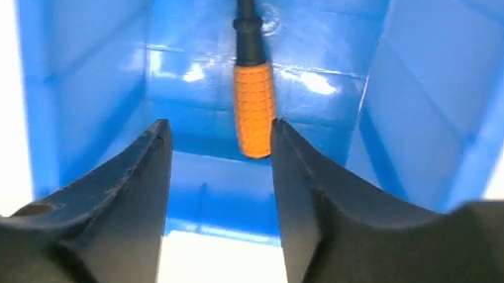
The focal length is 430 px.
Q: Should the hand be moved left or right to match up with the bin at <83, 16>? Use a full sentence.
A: The bin at <83, 16> lies to the gripper's left.
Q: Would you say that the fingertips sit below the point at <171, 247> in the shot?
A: No.
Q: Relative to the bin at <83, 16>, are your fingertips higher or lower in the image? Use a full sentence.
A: In the image, the fingertips appear lower than the bin at <83, 16>.
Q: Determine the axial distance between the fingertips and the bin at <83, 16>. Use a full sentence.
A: The forward offset of the bin at <83, 16> from the gripper's fingertips along the gripper's pointing direction is 3.5 centimeters.
